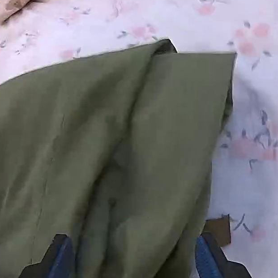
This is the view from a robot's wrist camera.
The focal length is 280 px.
Question: So how far away from us is the spot at pixel 237,198 in this picture? No need to be exact.
Answer: about 21 centimeters

Question: Find the distance between the pants seen at 91,158 and the camera. No need to be exact.
Answer: about 20 centimeters

Question: Estimate depth: the spot at pixel 145,249. No need to be exact.
Answer: about 16 centimeters

